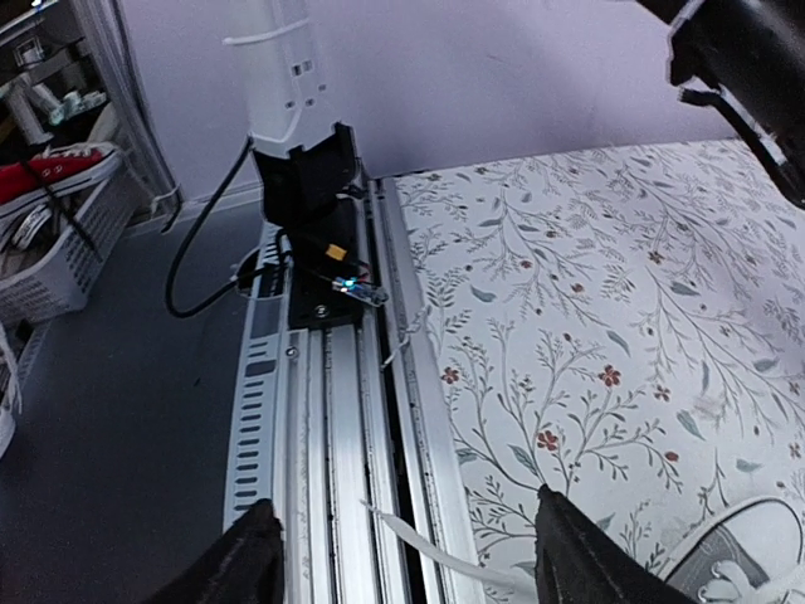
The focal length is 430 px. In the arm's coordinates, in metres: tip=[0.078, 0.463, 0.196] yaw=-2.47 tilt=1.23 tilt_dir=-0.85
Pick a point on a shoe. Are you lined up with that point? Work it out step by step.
Shoe: at (733, 553)
Spot straight below the gripper: (447, 593)
Offset right in the image ≈ 0.167 m
Offset up in the image ≈ -0.016 m (measured parallel to the ground, though from here the point appears above the landing spot)
Image right, in the arm's axes = (cos(yaw), sin(yaw)) = (cos(-2.47), sin(-2.47)) = (-0.783, -0.622)
Image up, in the arm's axes = (-sin(yaw), cos(yaw)) = (0.622, -0.783)
Move = offset right * image right + offset up * image up = 0.167 * (-0.783, -0.622) + (-0.016) * (0.622, -0.783) = (-0.141, -0.091) m
Target = tip + move = (0.078, 0.463) + (-0.141, -0.091) = (-0.063, 0.372) m
Length of the move = sqrt((-0.141)^2 + (-0.091)^2) = 0.168 m
Lined up (within 0.02 m)? 0.168 >= 0.02, so no
